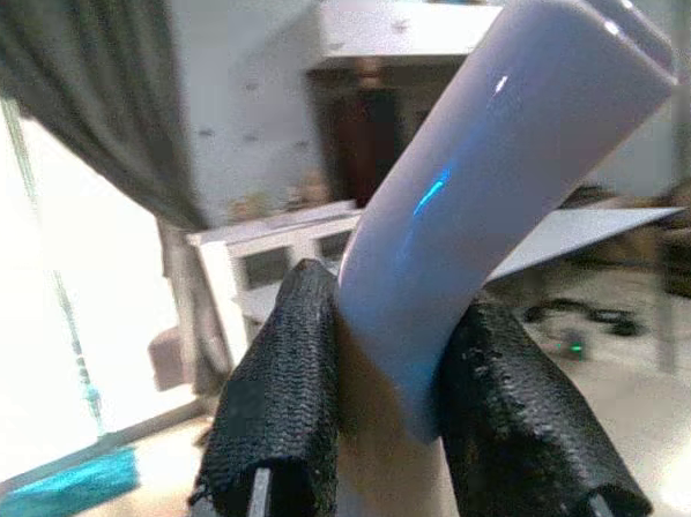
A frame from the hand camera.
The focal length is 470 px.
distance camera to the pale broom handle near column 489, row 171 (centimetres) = 6.4
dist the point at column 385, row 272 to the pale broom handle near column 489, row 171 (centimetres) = 2.1
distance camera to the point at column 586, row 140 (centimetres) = 6.3
